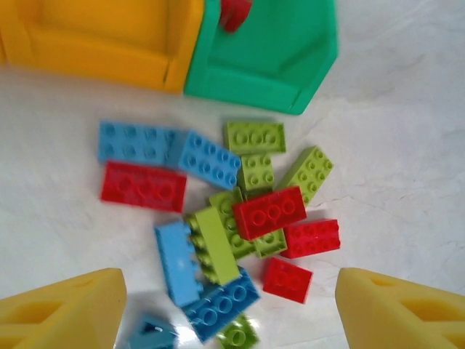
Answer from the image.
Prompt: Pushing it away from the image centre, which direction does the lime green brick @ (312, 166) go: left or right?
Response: right

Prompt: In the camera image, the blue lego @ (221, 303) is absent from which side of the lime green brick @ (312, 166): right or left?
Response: right

